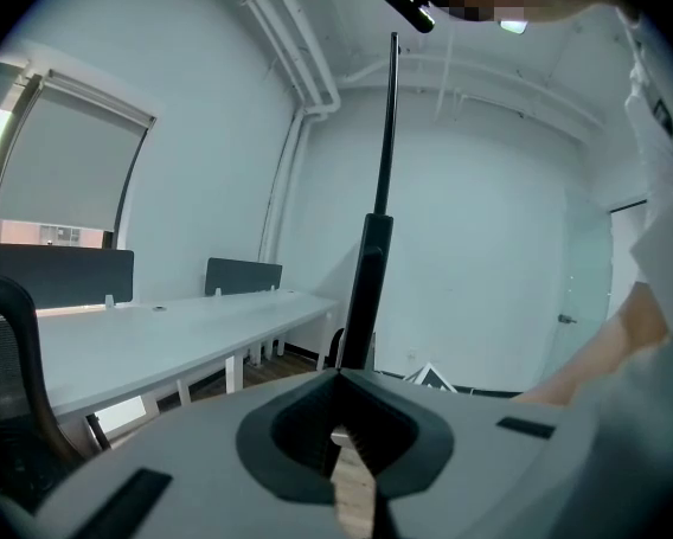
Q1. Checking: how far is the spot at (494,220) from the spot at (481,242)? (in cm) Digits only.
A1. 27.1

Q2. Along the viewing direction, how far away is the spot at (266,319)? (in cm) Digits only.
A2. 84.0

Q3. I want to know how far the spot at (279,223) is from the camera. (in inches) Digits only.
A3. 65.0

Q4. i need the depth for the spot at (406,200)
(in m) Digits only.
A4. 1.611

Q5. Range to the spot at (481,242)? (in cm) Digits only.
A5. 142.9

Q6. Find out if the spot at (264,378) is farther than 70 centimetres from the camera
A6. Yes.

